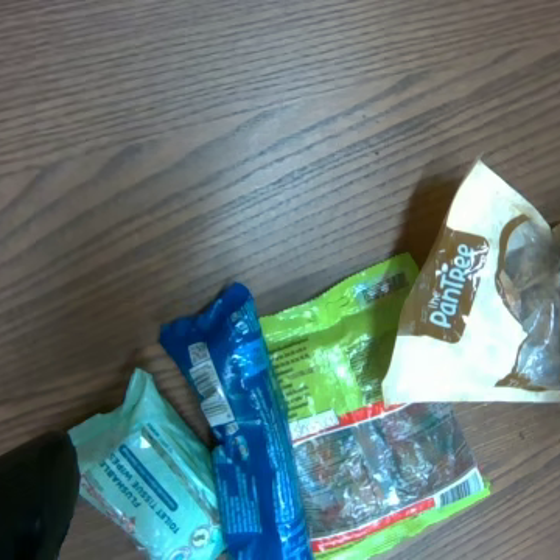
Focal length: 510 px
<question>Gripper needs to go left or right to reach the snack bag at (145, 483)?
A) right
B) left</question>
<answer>B) left</answer>
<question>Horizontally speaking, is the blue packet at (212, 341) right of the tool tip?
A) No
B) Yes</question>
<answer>A) No</answer>
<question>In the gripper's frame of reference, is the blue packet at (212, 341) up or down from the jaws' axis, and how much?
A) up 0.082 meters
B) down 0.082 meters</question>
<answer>B) down 0.082 meters</answer>
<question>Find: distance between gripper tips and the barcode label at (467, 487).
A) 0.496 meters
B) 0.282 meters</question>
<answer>B) 0.282 meters</answer>
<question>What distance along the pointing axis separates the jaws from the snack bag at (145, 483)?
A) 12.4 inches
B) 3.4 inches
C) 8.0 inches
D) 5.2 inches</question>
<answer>D) 5.2 inches</answer>
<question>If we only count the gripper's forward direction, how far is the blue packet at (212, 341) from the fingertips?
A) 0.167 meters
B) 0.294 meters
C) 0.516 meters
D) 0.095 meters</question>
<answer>A) 0.167 meters</answer>
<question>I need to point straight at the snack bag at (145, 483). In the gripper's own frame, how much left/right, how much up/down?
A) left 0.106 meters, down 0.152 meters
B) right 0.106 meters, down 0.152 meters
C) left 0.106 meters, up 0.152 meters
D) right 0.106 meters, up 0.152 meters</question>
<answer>A) left 0.106 meters, down 0.152 meters</answer>
